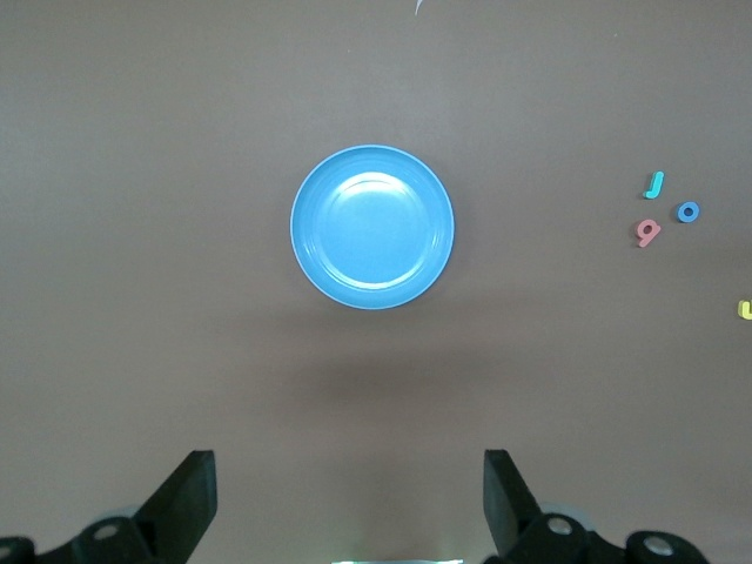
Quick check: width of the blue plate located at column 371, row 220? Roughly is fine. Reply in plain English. The blue plate located at column 371, row 220 has a width of 197 mm.
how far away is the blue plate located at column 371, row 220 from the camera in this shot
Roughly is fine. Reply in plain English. From the lens, the blue plate located at column 371, row 220 is about 564 mm away.
